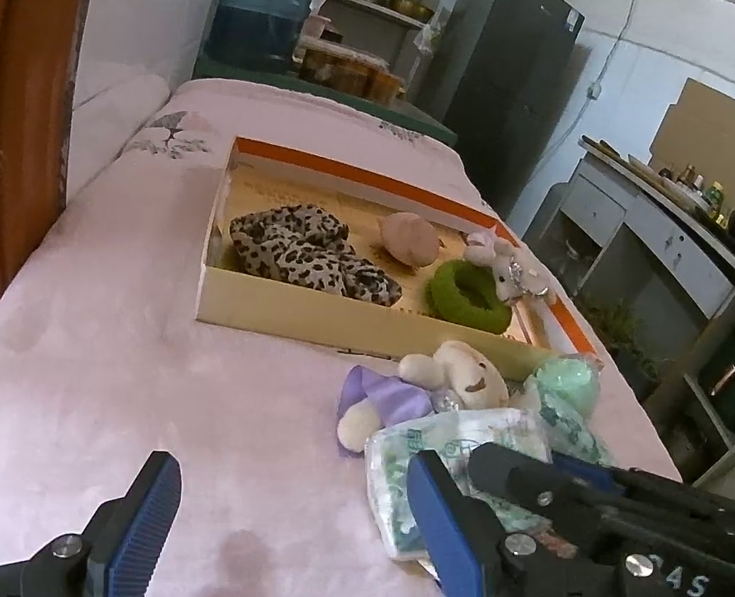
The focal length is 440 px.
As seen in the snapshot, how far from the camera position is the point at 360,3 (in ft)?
6.31

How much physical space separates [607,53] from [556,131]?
634 mm

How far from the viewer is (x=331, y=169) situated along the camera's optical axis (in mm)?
411

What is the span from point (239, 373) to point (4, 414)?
111 mm

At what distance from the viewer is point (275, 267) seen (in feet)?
0.82

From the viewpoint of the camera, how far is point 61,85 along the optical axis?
195mm

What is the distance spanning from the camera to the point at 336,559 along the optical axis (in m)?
0.14

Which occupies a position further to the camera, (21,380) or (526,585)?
(21,380)

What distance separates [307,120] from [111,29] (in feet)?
1.44

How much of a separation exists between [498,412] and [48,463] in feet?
0.60

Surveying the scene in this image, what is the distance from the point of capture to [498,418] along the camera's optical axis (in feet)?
0.58

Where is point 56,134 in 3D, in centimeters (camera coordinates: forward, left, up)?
(21.2, 19.1, 11.3)

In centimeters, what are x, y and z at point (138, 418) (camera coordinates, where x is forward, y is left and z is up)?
(15.4, 9.2, -4.8)

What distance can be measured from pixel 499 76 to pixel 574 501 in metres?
2.47

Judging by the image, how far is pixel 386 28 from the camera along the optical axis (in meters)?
2.19

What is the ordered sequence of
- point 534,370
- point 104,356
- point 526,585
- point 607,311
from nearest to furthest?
point 526,585
point 104,356
point 534,370
point 607,311

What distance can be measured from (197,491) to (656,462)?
0.36m

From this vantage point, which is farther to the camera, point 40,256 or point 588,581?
point 40,256

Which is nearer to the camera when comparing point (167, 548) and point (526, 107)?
point (167, 548)

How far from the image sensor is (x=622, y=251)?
4.633ft

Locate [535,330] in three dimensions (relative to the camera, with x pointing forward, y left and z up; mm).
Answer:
(367, -151, -25)

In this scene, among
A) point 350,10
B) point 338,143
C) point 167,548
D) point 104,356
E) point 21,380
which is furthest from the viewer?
point 350,10

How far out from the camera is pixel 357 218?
0.40 metres
